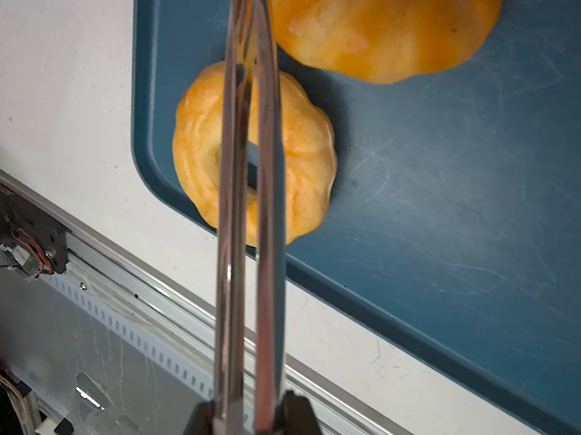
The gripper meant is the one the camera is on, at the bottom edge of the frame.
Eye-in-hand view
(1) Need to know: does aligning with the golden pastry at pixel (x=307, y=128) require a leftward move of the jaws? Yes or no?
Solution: No
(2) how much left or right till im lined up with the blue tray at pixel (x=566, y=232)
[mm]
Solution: 146 millimetres to the right
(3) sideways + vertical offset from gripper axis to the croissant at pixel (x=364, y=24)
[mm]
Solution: 43 millimetres to the right; 81 millimetres up
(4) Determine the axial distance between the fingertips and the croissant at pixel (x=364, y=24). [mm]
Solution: 94 millimetres
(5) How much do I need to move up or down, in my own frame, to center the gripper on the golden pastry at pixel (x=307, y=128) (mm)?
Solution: 35 millimetres up
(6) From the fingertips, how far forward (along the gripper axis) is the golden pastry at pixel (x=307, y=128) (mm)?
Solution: 123 millimetres
